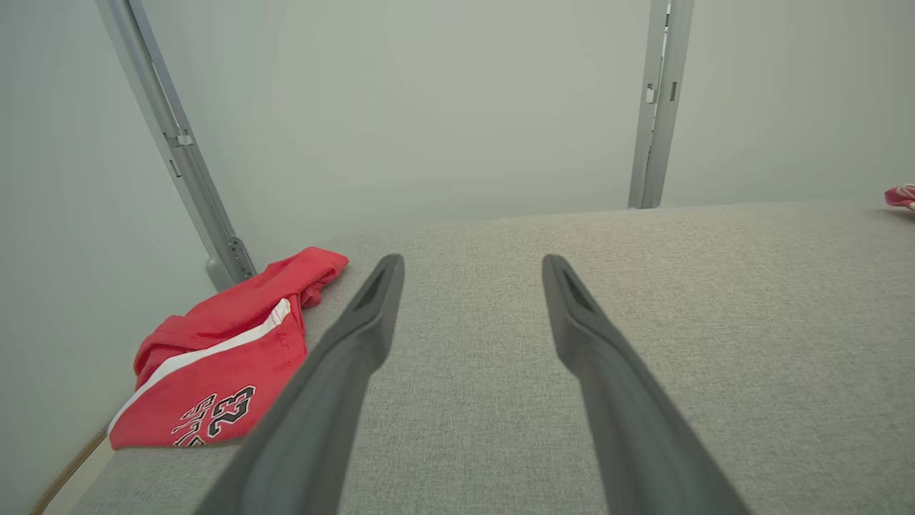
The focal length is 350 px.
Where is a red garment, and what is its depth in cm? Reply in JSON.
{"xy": [217, 362], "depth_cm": 28.6}
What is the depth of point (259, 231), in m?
0.879
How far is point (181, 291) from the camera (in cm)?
67.5
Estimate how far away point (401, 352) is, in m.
0.287
